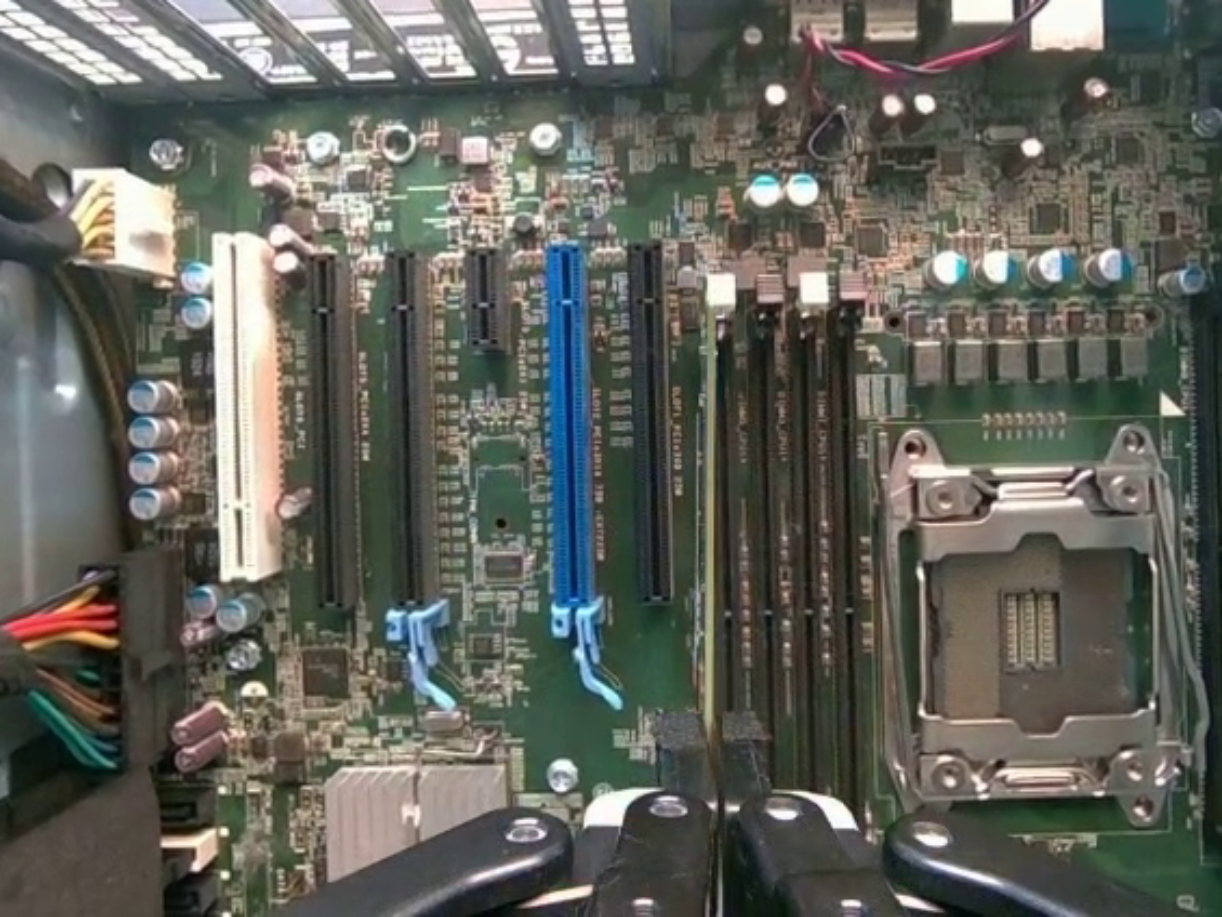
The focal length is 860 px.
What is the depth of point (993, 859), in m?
0.083
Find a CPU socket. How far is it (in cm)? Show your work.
Pixel: (1032, 602)
Edges: (1031, 467), (1038, 796)
Span in pixels = sqrt((1038 - 1031)^2 + (796 - 467)^2) = 329 px
Physical span ≈ 8.3 cm
Distance = focal length * physical span / span in pixels = 860 * 8.3 / 329 = 21.7 cm
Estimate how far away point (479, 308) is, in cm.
21.3
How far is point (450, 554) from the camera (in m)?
0.222
